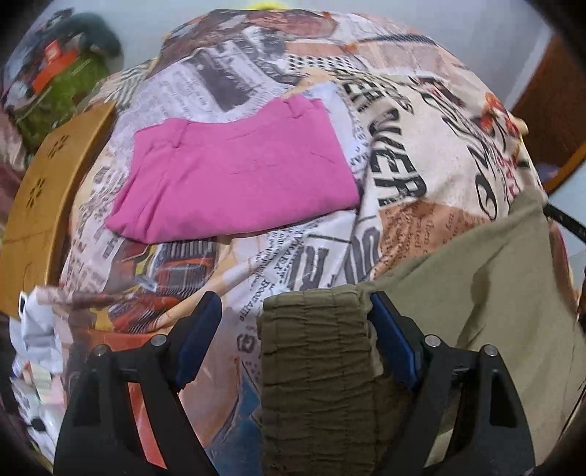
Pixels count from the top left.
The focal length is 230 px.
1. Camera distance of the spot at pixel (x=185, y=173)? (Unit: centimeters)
It's roughly 20.6cm from the lens.
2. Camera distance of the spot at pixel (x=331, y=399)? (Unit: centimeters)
It's roughly 7.6cm from the lens.
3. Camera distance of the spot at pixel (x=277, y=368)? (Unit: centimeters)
It's roughly 8.9cm from the lens.
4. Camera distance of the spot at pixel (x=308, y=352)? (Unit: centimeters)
It's roughly 9.1cm from the lens.
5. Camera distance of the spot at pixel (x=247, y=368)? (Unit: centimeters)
It's roughly 13.1cm from the lens.
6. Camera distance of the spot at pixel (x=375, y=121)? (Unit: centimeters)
It's roughly 20.4cm from the lens.
